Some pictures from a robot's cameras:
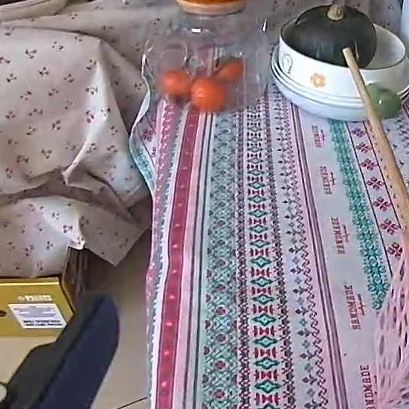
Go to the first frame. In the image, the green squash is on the right.
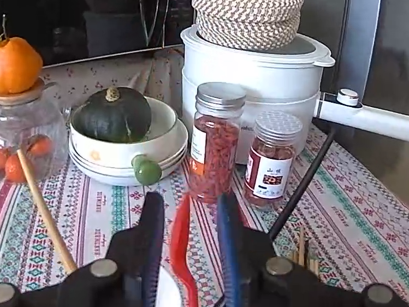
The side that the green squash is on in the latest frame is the left.
